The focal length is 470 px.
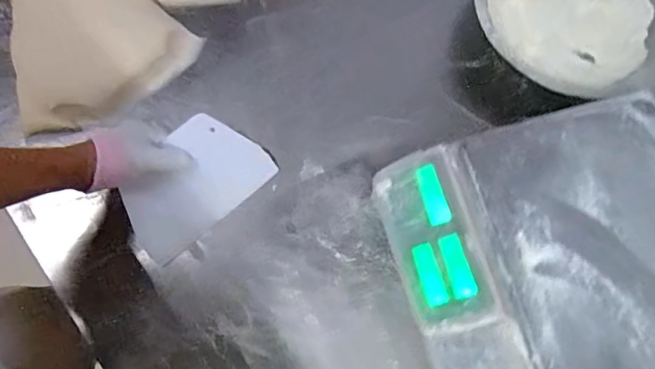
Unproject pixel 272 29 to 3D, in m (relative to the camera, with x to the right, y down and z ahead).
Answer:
(-0.080, -0.225, 0.680)

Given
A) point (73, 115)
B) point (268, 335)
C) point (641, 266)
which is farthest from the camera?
point (73, 115)

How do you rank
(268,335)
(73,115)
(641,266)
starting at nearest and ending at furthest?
(641,266) < (268,335) < (73,115)

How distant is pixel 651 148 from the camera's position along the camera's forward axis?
506mm

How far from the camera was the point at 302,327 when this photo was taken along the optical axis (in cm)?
57.4

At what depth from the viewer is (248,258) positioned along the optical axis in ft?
1.941

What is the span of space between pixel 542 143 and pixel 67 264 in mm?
594

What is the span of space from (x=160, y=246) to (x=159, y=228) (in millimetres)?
22

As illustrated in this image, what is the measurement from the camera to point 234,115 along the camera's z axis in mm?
644

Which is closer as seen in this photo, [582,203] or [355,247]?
[582,203]

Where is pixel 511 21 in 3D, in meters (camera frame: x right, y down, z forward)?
(0.256, -0.227, 0.650)

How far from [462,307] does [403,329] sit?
9.2 centimetres

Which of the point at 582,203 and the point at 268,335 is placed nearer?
the point at 582,203

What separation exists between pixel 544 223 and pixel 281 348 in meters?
0.336

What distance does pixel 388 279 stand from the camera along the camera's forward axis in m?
0.573

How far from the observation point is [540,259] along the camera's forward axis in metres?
0.472

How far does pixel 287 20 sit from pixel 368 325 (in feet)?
1.449

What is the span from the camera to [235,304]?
1.905ft

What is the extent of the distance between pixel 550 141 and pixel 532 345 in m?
0.214

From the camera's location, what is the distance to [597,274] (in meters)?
0.471

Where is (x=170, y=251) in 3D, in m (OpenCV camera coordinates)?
(-0.198, 0.084, 0.585)

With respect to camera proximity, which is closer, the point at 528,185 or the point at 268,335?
the point at 528,185

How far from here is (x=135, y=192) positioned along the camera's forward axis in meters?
0.575
